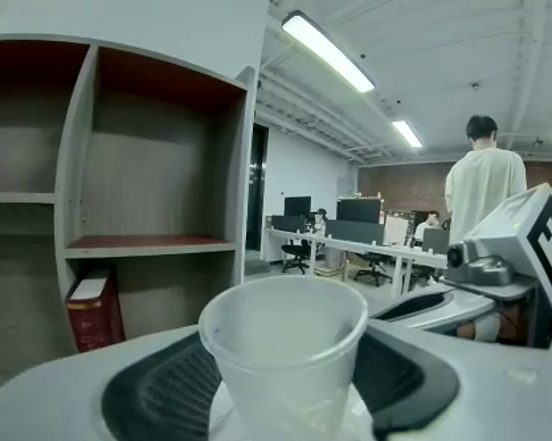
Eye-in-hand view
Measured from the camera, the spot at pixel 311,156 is 433.6 centimetres away.
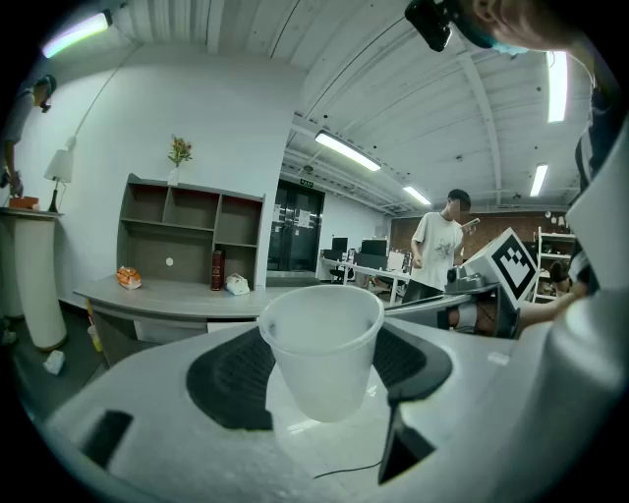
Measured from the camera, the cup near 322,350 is 5.2 centimetres away.
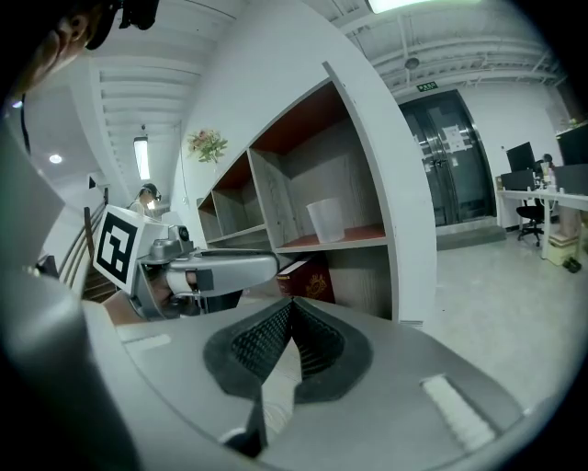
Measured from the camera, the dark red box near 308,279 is 34.7 centimetres away.
